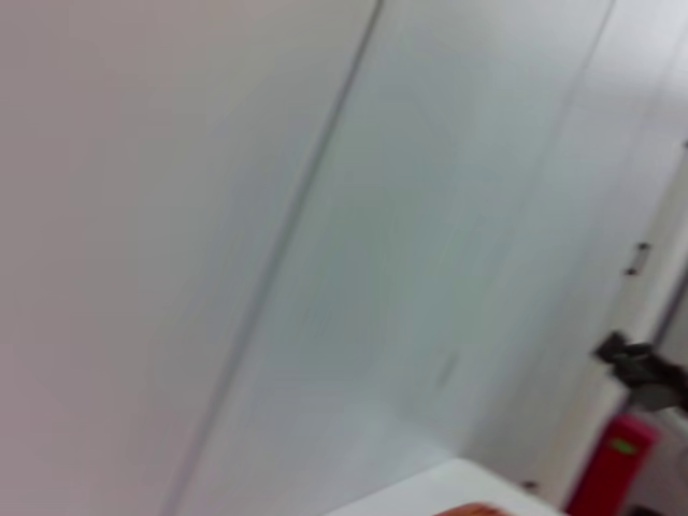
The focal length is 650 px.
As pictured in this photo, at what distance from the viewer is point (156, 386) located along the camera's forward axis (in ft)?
1.097

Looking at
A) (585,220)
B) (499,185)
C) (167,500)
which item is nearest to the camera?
(167,500)

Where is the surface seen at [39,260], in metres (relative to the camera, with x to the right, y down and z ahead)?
(-0.115, 0.000, 0.256)

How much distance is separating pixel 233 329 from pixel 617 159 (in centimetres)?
66.6

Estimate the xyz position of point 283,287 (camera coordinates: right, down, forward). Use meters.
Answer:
(-0.032, 0.016, 0.390)

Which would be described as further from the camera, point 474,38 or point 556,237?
point 556,237

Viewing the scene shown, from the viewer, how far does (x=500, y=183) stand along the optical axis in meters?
0.602

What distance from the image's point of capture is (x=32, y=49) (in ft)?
0.745

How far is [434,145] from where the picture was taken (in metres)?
0.482

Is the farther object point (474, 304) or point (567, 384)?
point (567, 384)

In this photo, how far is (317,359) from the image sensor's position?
450 millimetres

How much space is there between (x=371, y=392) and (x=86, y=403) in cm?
27.7

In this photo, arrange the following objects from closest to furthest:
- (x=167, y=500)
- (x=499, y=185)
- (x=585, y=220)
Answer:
1. (x=167, y=500)
2. (x=499, y=185)
3. (x=585, y=220)

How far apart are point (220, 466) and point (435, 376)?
0.279 meters

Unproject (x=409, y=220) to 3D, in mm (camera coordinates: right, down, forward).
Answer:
(54, -30, 489)

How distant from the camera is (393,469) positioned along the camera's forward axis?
2.118 ft

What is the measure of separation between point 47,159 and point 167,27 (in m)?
0.072

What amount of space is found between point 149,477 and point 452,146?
12.44 inches

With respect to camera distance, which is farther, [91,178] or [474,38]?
[474,38]

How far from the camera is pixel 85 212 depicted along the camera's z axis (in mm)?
266

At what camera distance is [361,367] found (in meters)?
0.507

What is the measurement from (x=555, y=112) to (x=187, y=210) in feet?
1.497

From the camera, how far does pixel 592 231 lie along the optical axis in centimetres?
88.2
